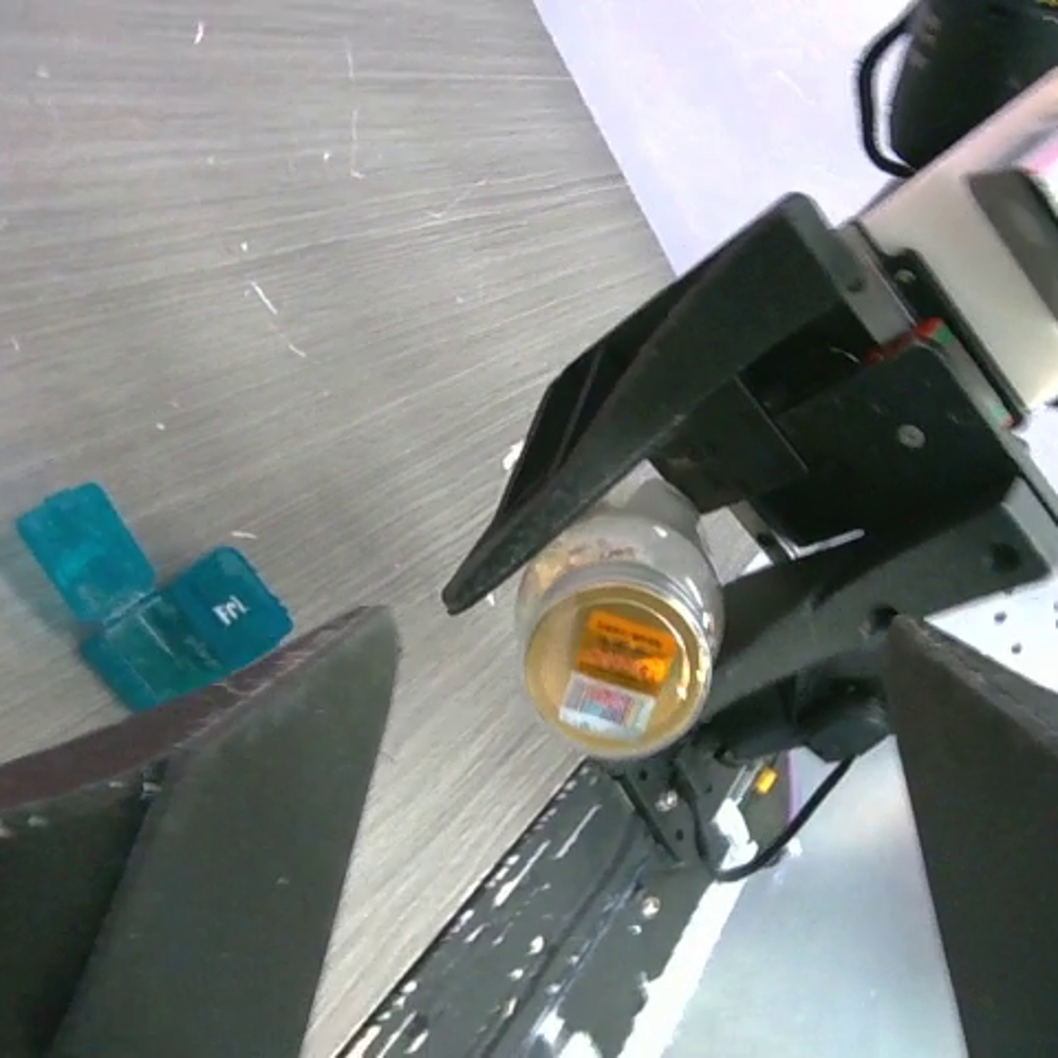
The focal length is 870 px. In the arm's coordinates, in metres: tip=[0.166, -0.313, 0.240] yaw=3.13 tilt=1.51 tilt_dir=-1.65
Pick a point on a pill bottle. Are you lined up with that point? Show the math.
Pill bottle: at (620, 633)
Where the gripper would land, going straight down: (122, 846)
Offset right in the image ~ 0.013 m
Offset up in the image ~ 0.010 m
Image right, in the arm's axes = (cos(yaw), sin(yaw)) = (cos(3.13), sin(3.13)) = (-1.000, 0.012)
Image up, in the arm's axes = (-sin(yaw), cos(yaw)) = (-0.012, -1.000)
Move = offset right * image right + offset up * image up = 0.013 * (-1.000, 0.012) + 0.010 * (-0.012, -1.000) = (-0.013, -0.010) m
New position = tip + move = (0.166, -0.313) + (-0.013, -0.010) = (0.153, -0.323) m
Distance to move = sqrt((-0.013)**2 + (-0.010)**2) = 0.016 m
Lined up (within 0.02 m)? 0.016 < 0.02, so yes
